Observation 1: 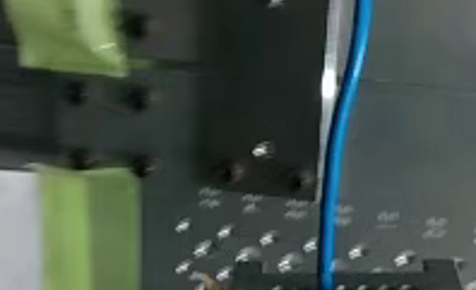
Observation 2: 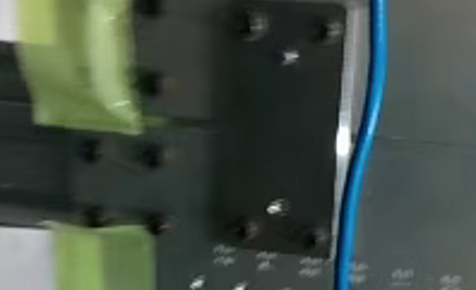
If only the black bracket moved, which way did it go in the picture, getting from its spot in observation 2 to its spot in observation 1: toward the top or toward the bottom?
Toward the top.

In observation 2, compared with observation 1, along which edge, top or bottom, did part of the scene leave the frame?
Bottom.

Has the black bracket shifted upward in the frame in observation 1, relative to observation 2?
Yes.

